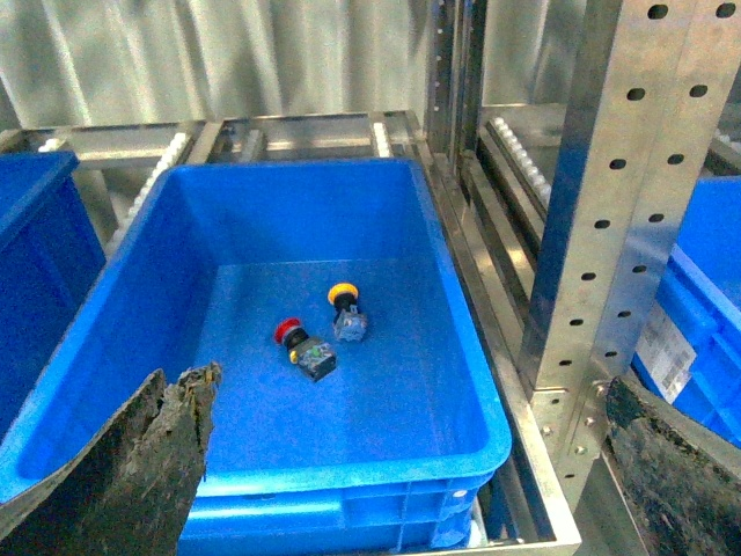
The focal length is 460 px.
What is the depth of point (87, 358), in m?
0.376
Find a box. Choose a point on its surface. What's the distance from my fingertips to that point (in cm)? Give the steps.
Where the fingertips would meet: at (407, 387), depth ≈ 10.0 cm
Box: at (475, 407), depth ≈ 33.7 cm
Forward = object depth - fingertip depth = 33.7 - 10.0 = 23.7 cm
Right of the fingertips ≈ 6.8 cm
Down from the fingertips ≈ 6.8 cm
Total distance = √(forward² + right² + down²) = √(23.7² + 6.8² + 6.8²) = 25.6 cm
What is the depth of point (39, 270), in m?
0.557
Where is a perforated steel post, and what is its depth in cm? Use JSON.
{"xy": [613, 220], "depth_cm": 33.4}
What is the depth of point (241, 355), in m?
0.578
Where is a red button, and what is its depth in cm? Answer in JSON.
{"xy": [303, 346], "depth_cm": 55.6}
